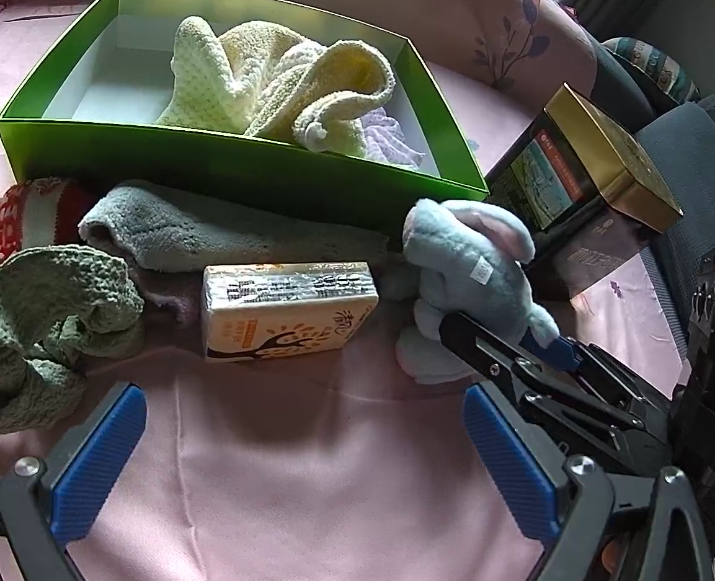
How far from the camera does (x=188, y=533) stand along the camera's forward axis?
0.128 m

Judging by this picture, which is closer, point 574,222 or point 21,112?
point 21,112

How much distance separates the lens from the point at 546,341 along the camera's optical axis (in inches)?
7.40

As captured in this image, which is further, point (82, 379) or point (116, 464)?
point (82, 379)

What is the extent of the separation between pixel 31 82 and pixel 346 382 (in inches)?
9.47

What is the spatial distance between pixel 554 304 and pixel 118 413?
1.111 feet

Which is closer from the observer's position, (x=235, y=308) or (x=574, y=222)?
(x=235, y=308)

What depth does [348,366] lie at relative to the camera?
7.99 inches

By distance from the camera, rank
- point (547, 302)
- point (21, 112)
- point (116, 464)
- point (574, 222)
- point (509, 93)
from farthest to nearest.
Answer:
1. point (509, 93)
2. point (547, 302)
3. point (574, 222)
4. point (21, 112)
5. point (116, 464)

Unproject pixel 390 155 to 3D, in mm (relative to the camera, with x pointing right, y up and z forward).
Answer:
(23, 86, 232)

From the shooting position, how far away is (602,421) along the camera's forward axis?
121mm

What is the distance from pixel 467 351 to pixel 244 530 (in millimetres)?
130

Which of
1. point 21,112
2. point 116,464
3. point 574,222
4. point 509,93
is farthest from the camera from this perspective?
point 509,93

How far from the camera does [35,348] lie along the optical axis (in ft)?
0.371

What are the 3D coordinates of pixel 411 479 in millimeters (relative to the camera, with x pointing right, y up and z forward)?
(31, -101, 186)

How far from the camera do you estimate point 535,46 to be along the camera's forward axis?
1.630 feet

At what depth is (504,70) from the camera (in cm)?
53.1

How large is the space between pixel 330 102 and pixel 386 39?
0.739 feet

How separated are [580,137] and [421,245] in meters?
0.141

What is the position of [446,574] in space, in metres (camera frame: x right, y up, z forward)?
(0.055, -0.156, 0.163)

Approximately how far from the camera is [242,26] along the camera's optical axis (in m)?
0.201

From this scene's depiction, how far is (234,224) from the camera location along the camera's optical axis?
0.168 metres

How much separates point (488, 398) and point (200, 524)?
5.11 inches
